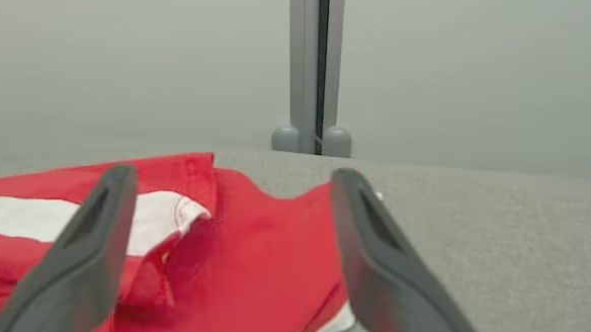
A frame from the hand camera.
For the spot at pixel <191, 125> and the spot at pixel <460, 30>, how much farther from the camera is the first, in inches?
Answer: Approx. 4.8 in.
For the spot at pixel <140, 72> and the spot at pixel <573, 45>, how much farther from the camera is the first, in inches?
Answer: Approx. 4.0 in.
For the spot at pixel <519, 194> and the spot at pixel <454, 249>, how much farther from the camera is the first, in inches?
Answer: Approx. 2.5 in.
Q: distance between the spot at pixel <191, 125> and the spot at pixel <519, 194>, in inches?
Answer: Approx. 18.9 in.
